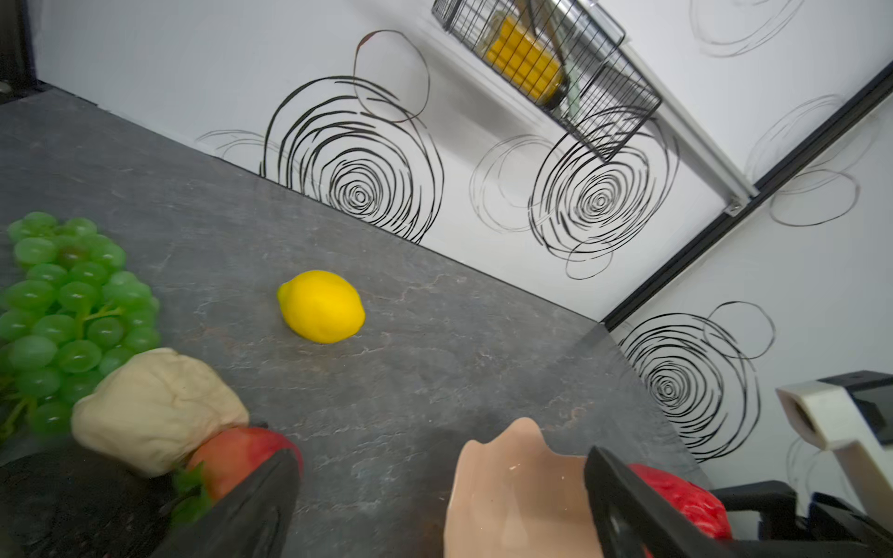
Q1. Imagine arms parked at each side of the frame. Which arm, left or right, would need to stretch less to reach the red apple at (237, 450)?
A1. left

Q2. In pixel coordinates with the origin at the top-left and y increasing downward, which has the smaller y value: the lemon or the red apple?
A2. the lemon

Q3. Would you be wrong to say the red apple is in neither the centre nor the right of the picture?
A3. no

